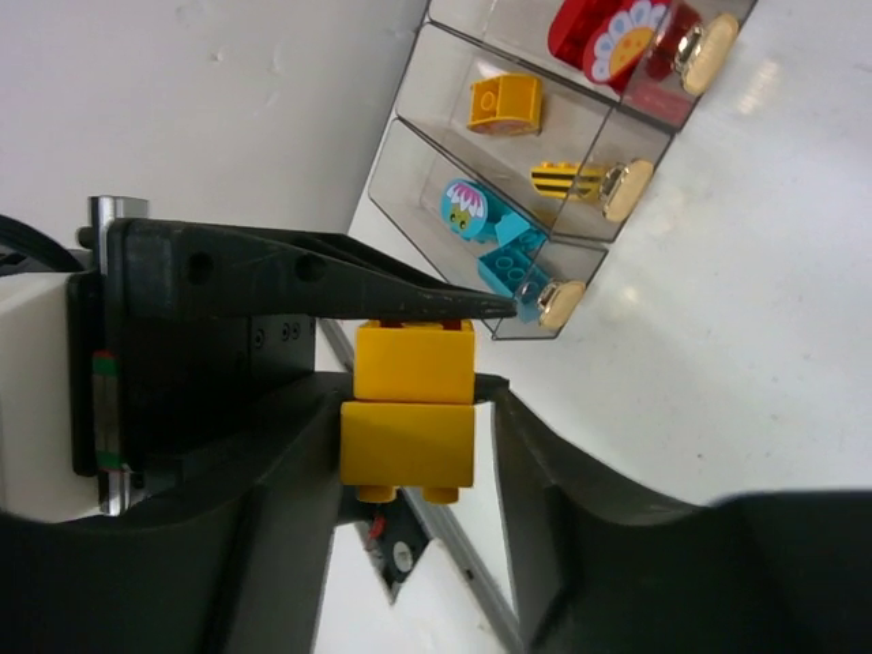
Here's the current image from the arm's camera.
1. Which side would I find the yellow lego near (507, 101) on relative to my fingers, left or right?
right
2. For this frame, decide whether the end effector is aligned with the yellow brick near (423, 361) to within 3 centimetres.
yes
3. What's the along-axis gap between the gripper tips and the yellow lego near (507, 101)? No need to be exact. Spell it out.
twenty-nine centimetres
4. Camera-to-yellow brick near (423, 361) range? No need to be exact. Spell it out.
fourteen centimetres
